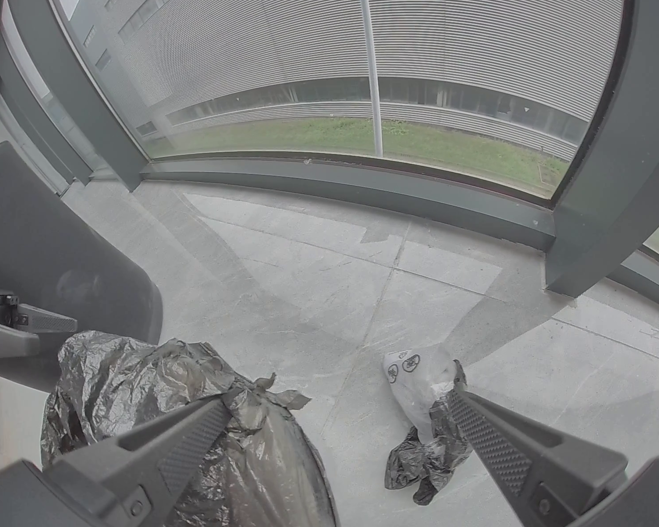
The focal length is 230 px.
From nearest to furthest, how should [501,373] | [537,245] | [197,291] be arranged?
1. [501,373]
2. [537,245]
3. [197,291]

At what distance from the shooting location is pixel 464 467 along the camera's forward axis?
0.195 m

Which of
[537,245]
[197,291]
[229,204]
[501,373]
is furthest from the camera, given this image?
[229,204]

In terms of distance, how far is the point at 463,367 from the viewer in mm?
264

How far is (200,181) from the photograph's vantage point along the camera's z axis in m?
0.670

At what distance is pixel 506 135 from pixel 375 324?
1.198 ft

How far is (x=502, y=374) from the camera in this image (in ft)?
0.798

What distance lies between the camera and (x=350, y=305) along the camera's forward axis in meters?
0.348

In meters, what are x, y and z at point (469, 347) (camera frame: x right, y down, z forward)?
(0.193, 0.114, 0.275)

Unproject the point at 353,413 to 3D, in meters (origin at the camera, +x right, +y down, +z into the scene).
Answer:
(0.031, 0.194, 0.264)

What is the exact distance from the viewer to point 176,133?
2.088 feet

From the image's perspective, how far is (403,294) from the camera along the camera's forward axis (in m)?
0.339

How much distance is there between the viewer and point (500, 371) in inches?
9.70

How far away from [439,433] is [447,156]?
423 mm

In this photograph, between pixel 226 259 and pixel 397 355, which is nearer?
pixel 397 355

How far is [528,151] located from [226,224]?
61.7 cm

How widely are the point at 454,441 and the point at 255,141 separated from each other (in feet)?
2.274

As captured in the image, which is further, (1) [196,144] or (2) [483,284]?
(1) [196,144]

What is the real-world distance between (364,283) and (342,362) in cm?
12.7

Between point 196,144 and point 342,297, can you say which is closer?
point 342,297

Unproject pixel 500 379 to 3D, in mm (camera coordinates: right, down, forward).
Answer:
(229, 152, 240)

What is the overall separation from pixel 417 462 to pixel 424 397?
2.56 inches

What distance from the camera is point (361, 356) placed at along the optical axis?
0.995 ft
